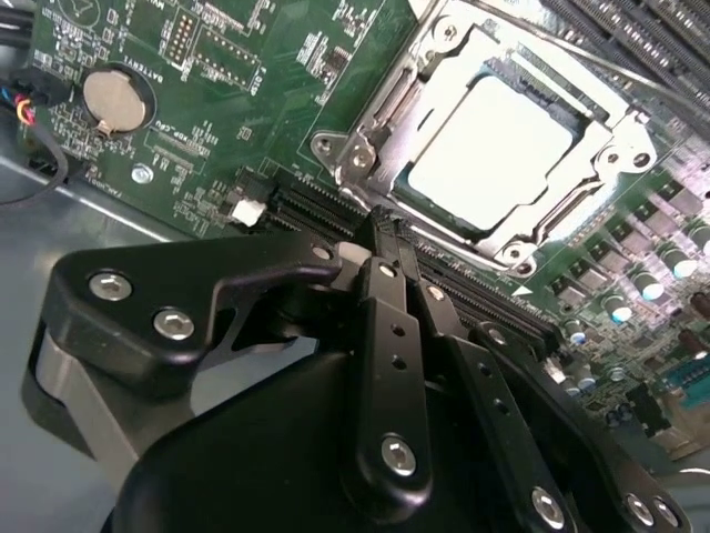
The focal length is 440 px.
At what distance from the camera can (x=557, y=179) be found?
0.15 m

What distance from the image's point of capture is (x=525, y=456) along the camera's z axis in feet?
0.24

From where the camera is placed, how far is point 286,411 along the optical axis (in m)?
0.07

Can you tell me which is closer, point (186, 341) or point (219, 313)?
point (186, 341)

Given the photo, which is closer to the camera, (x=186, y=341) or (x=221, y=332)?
(x=186, y=341)

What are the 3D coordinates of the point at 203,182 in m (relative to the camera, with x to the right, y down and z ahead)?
(-0.056, -0.031, 0.164)

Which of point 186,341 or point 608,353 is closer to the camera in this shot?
point 186,341

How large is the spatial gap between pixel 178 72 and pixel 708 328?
0.24m

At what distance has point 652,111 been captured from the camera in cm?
14.1

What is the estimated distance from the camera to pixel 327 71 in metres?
0.14

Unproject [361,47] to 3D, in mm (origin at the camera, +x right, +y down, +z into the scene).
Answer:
(3, -67, 134)

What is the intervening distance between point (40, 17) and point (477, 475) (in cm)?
17.3

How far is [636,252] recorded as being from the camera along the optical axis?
164 millimetres

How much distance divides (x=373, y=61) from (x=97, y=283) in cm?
10.6

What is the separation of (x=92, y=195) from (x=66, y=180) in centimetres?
1.2

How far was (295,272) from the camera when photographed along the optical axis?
100mm

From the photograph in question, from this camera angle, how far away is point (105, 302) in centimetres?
6.7

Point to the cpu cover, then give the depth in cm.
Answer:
(588, 167), 15.0 cm
